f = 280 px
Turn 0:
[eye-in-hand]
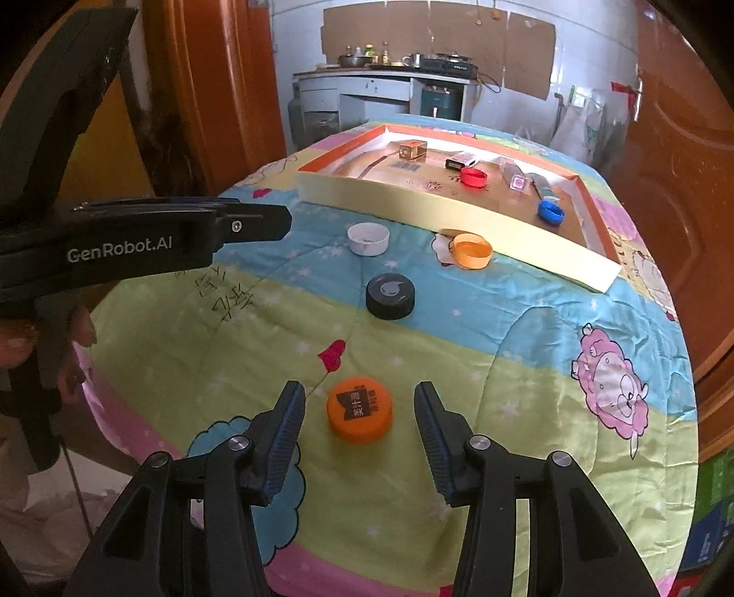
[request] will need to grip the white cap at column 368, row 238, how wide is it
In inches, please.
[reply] Around 1.1 in.
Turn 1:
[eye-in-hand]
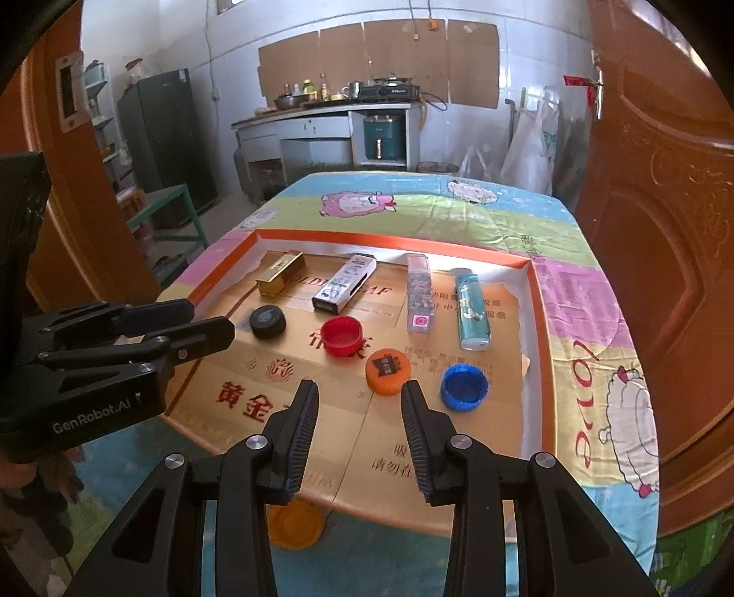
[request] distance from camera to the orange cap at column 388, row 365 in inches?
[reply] Around 7.1 in.
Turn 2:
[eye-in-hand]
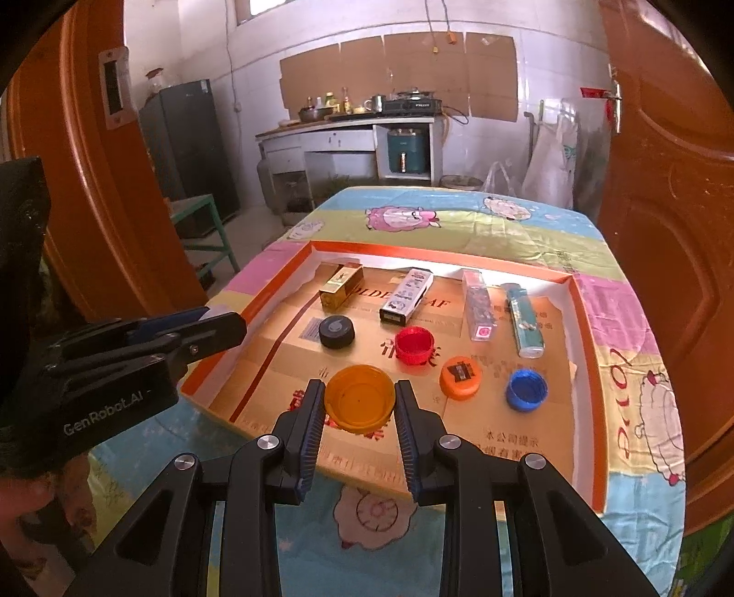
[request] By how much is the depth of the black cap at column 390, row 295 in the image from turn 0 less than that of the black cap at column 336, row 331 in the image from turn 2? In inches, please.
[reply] 2.6 in.
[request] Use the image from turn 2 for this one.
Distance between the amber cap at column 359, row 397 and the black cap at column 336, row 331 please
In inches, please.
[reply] Around 4.7 in.
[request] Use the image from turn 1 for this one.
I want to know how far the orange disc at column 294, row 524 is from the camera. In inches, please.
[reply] Around 4.8 in.
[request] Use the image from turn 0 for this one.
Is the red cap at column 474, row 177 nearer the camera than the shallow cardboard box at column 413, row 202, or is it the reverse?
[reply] The shallow cardboard box.
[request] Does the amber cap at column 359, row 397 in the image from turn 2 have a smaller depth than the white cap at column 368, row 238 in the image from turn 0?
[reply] Yes.
